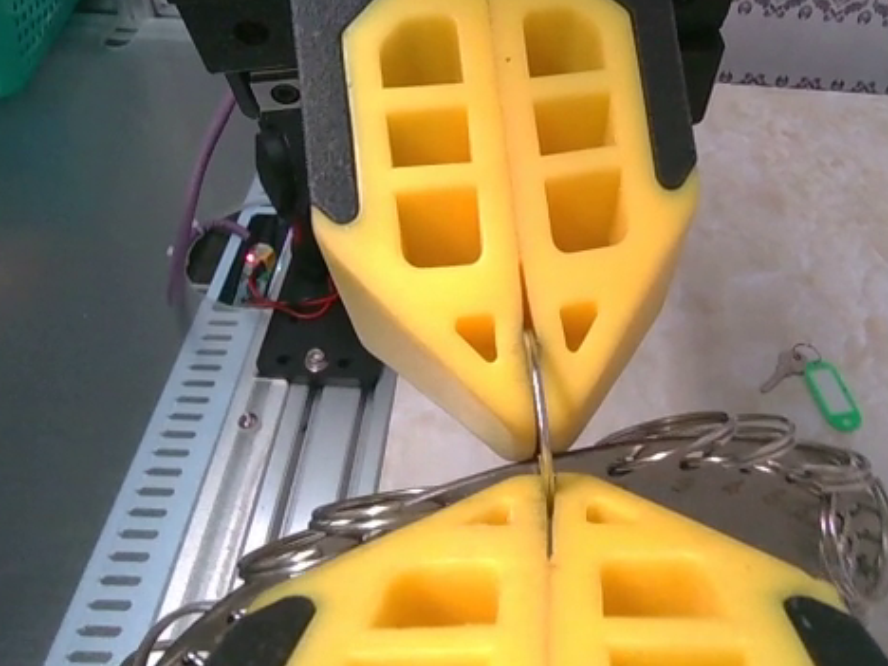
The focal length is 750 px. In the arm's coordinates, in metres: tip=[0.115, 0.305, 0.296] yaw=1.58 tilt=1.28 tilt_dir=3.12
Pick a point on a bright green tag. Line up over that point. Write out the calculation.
Bright green tag: at (828, 393)
Going straight down, the gripper lands at: (553, 515)
Offset right in the image: about 0.195 m
Offset up in the image: about 0.220 m
Image right, in the arm's axes = (cos(yaw), sin(yaw)) = (cos(1.58), sin(1.58)) = (-0.009, 1.000)
Image up, in the arm's axes = (-sin(yaw), cos(yaw)) = (-1.000, -0.009)
Move = offset right * image right + offset up * image up = 0.195 * (-0.009, 1.000) + 0.220 * (-1.000, -0.009) = (-0.222, 0.193) m
Goal = tip + move = (0.115, 0.305) + (-0.222, 0.193) = (-0.107, 0.498) m
Length of the move = sqrt((-0.222)^2 + 0.193^2) = 0.294 m
Lined up to begin with (within 0.02 m)? 0.294 >= 0.02, so no
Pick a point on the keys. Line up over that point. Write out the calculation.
Keys: at (780, 370)
Going straight down, the gripper lands at: (553, 515)
Offset right in the image: about 0.169 m
Offset up in the image: about 0.236 m
Image right, in the arm's axes = (cos(yaw), sin(yaw)) = (cos(1.58), sin(1.58)) = (-0.009, 1.000)
Image up, in the arm's axes = (-sin(yaw), cos(yaw)) = (-1.000, -0.009)
Move = offset right * image right + offset up * image up = 0.169 * (-0.009, 1.000) + 0.236 * (-1.000, -0.009) = (-0.238, 0.167) m
Goal = tip + move = (0.115, 0.305) + (-0.238, 0.167) = (-0.123, 0.472) m
Length of the move = sqrt((-0.238)^2 + 0.167^2) = 0.291 m
Lined up to begin with (within 0.02 m)? 0.291 >= 0.02, so no
